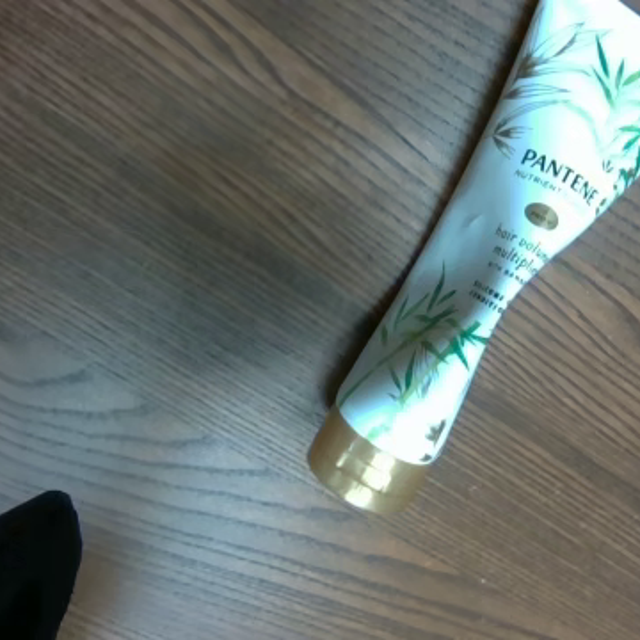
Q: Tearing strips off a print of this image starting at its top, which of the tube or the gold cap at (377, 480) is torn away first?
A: The tube
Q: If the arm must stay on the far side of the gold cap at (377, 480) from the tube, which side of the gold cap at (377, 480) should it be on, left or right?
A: Left
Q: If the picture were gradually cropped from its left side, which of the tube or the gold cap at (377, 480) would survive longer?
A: The tube
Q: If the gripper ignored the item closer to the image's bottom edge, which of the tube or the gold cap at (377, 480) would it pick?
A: The tube
